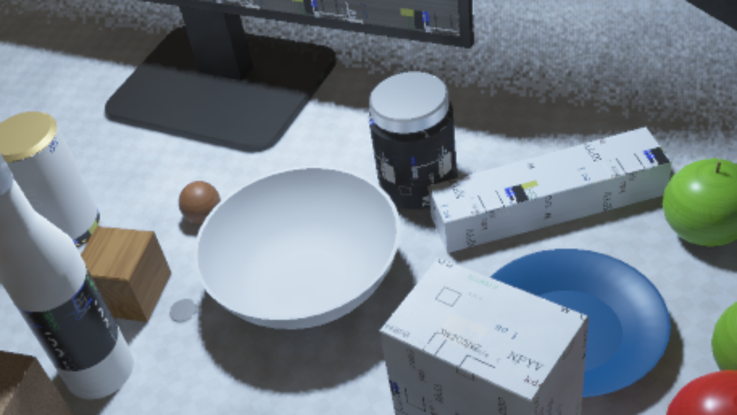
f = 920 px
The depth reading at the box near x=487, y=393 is 508mm.
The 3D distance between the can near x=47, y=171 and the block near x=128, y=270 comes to 127mm.
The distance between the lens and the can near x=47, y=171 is 789mm.
